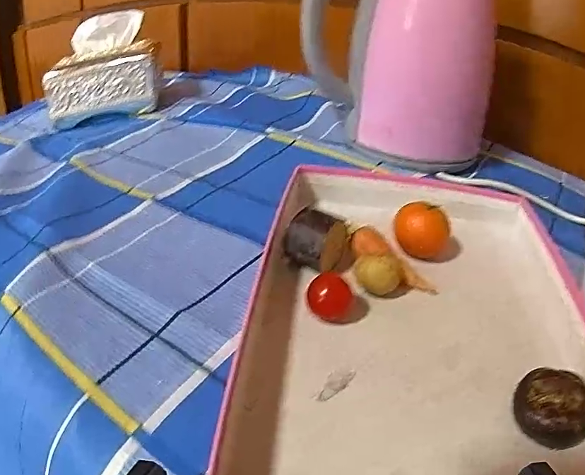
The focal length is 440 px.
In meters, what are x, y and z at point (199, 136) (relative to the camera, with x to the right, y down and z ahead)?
(-0.108, -0.121, 0.492)

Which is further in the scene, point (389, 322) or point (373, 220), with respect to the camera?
point (373, 220)

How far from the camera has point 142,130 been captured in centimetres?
53.0

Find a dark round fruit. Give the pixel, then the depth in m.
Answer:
(554, 409), 0.159 m

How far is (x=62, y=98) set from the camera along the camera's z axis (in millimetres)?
550

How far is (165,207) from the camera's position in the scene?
35.6cm

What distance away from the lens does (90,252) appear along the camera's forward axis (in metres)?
0.299

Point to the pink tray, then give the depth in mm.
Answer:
[242,356], 183 mm

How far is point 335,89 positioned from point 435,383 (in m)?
0.308

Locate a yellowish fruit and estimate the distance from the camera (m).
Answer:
(378, 274), 0.245 m

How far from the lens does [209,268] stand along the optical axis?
0.925 ft

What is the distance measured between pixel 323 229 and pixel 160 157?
0.878ft

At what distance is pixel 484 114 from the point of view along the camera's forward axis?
0.408 meters

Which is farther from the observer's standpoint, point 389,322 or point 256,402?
point 389,322

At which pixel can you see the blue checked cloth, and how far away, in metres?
(62, 243), 0.306 metres

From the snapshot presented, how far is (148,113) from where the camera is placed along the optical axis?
0.594m

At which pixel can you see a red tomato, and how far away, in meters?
(331, 297), 0.227 meters

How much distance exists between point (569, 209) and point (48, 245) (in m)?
0.479

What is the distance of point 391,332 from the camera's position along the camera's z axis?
230mm

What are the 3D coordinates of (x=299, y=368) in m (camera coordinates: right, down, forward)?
(0.003, 0.065, 0.208)

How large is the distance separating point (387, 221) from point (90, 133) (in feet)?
1.428

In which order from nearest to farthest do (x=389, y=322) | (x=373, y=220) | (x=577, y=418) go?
(x=577, y=418)
(x=389, y=322)
(x=373, y=220)
